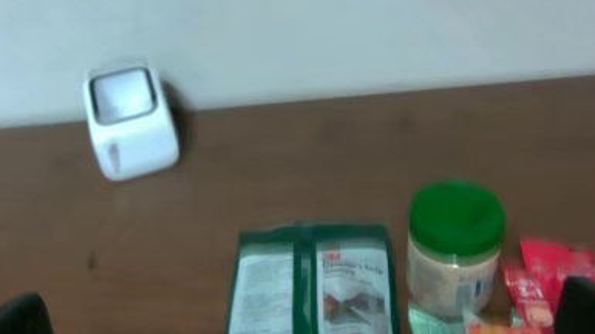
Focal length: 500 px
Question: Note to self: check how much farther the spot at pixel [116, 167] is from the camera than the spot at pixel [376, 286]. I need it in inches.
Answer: Depth difference is 5.9 in.

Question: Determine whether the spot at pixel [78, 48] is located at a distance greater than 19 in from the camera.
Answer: Yep.

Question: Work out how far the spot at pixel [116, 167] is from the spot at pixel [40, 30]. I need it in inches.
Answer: I'd say 8.7 in.

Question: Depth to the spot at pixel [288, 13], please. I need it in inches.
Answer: The camera is 23.9 in from the spot at pixel [288, 13].

